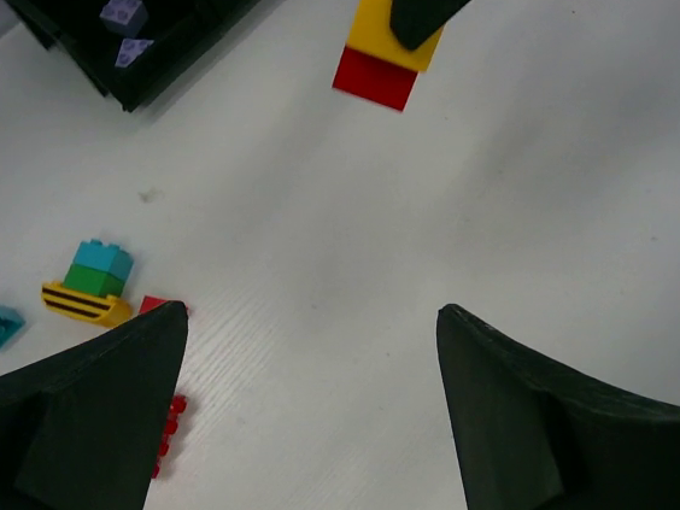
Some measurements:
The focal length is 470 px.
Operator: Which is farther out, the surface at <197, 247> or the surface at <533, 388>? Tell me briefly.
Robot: My answer is the surface at <197, 247>.
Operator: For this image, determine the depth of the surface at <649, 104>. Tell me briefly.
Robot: 16.5 inches.
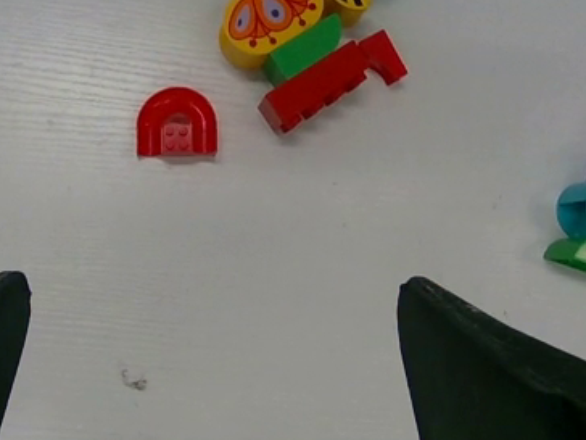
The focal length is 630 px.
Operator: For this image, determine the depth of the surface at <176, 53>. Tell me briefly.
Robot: 15.0 inches.
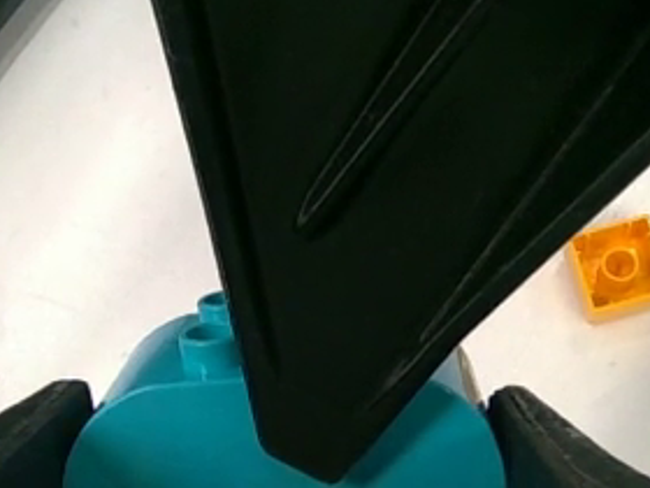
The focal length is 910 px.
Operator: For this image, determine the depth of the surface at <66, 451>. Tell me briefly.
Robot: 5.2 inches.
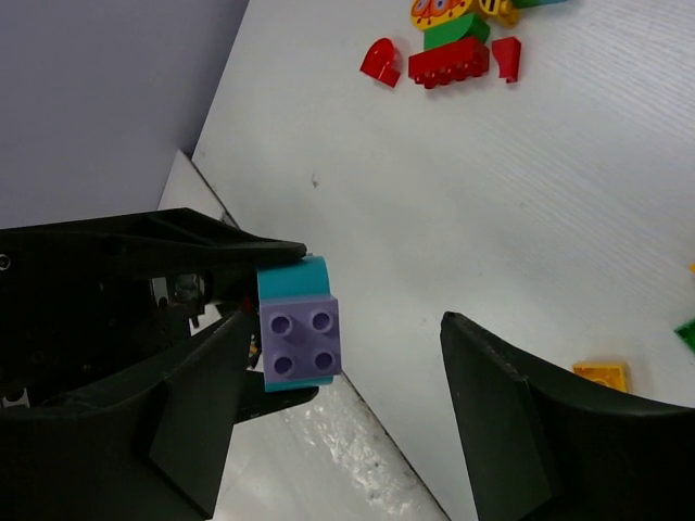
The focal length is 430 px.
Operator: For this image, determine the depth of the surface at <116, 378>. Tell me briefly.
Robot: 3.5 inches.
